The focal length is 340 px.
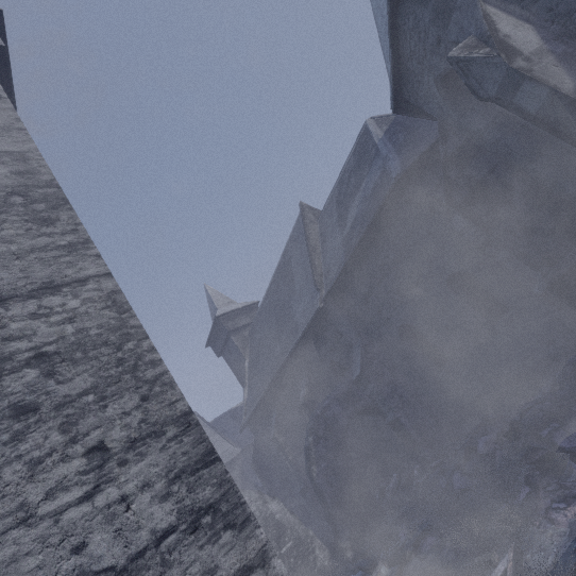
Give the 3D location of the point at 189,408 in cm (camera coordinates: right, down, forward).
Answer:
(-116, 143, 416)

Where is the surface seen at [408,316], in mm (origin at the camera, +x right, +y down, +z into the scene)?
(4462, 1012, 12464)

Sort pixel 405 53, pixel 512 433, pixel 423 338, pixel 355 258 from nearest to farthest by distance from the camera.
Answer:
pixel 405 53 < pixel 512 433 < pixel 423 338 < pixel 355 258

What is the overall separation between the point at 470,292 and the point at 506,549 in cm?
730

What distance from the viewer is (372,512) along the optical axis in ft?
36.4

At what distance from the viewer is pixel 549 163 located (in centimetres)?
605

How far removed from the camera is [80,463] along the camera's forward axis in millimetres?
3459

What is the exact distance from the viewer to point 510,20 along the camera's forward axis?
4581 millimetres

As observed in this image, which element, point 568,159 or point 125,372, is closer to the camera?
point 125,372

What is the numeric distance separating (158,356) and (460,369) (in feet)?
34.7

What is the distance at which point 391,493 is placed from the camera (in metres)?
11.9

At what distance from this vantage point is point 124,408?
12.9ft

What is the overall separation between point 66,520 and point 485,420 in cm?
959

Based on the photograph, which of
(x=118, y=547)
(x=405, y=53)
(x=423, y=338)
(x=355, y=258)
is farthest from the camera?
(x=355, y=258)

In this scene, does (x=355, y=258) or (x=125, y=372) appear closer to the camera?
(x=125, y=372)

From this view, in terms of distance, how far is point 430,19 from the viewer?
555cm

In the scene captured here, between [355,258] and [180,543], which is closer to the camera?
[180,543]

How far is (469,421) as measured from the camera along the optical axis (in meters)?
11.5

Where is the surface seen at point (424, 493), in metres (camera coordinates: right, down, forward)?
(3.81, 5.68, 9.62)

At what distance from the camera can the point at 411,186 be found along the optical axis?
1097 cm

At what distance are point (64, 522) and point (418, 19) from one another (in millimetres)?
8418

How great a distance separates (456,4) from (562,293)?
5357 millimetres

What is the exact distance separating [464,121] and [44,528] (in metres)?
8.82
